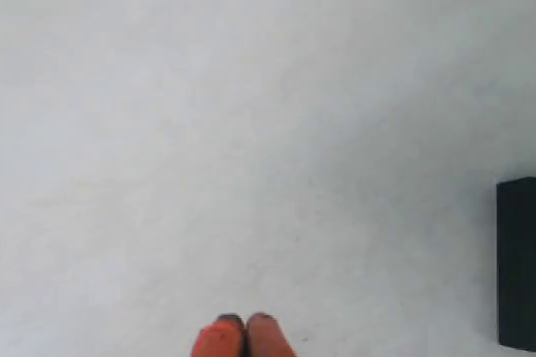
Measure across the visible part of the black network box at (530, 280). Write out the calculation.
Actual size ≈ 8.4 cm
Edges: (530, 177), (530, 350)
Size in the image = 350 - 177 = 173 px
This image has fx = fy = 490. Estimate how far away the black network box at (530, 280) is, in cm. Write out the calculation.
Depth = focal length · actual size / size in the image = 490 · 8.4 / 173 = 23.8 cm
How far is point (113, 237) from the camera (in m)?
0.223
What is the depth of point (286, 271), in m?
0.239
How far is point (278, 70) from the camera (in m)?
0.244
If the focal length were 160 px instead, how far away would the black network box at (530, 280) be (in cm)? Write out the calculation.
Depth = focal length · actual size / size in the image = 160 · 8.4 / 173 = 7.8 cm
